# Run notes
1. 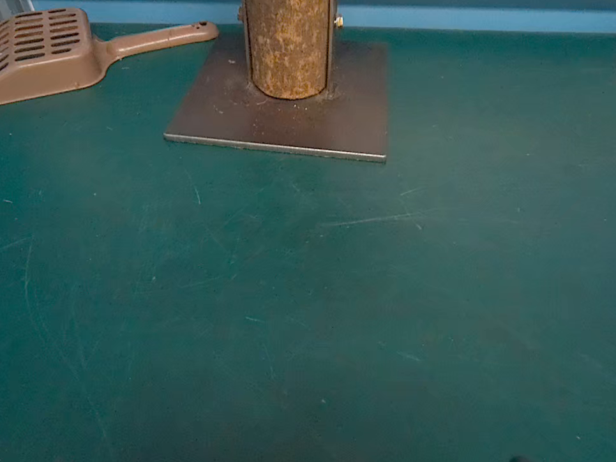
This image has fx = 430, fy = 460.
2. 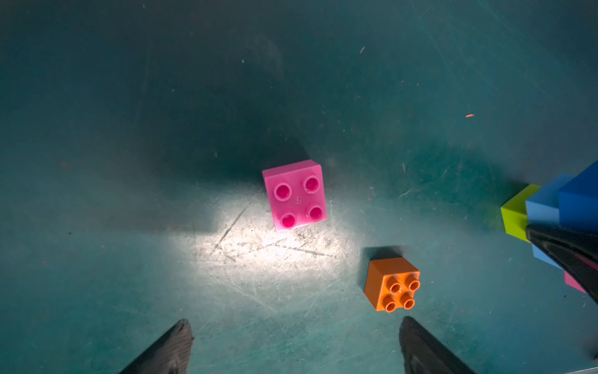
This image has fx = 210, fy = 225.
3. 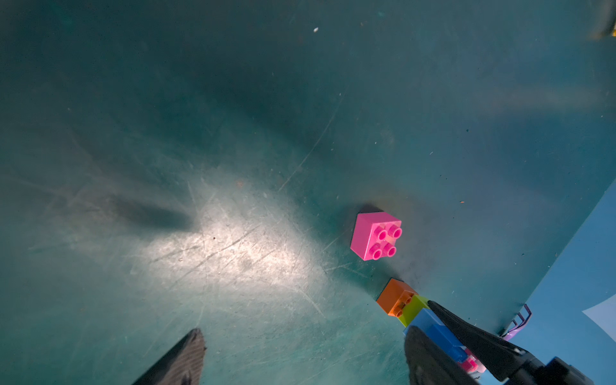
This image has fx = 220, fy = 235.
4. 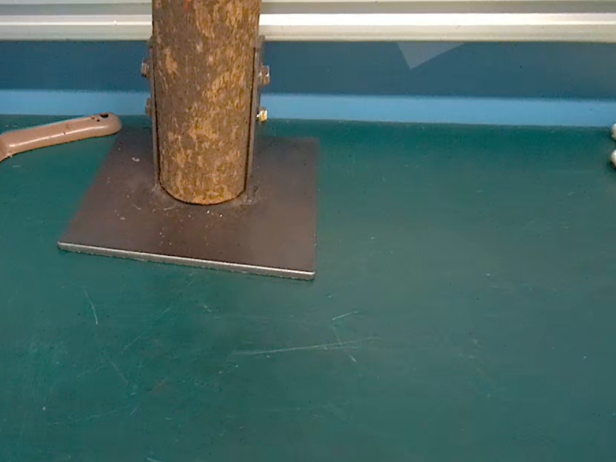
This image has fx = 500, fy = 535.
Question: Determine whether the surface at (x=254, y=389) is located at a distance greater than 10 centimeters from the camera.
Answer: yes

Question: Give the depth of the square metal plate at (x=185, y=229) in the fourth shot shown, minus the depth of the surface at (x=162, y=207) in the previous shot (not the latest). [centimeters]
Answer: 16.8 centimeters

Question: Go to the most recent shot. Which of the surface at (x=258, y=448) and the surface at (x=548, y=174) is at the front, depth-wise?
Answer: the surface at (x=258, y=448)

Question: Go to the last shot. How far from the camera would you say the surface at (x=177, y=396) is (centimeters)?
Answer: approximately 20.0 centimeters

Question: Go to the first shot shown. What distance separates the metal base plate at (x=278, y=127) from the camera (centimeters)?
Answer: approximately 27.2 centimeters

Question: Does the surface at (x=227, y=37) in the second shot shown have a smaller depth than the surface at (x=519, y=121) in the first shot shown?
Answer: yes

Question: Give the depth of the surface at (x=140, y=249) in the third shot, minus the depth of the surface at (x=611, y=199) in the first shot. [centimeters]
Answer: -12.4 centimeters

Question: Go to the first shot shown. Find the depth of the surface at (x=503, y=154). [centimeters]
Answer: approximately 26.2 centimeters

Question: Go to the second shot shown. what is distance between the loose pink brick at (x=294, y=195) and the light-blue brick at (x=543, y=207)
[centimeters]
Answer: approximately 18.1 centimeters

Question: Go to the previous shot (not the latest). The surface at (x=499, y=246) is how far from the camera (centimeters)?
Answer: approximately 33.6 centimeters

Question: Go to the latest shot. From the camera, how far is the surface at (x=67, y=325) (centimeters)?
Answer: approximately 21.9 centimeters

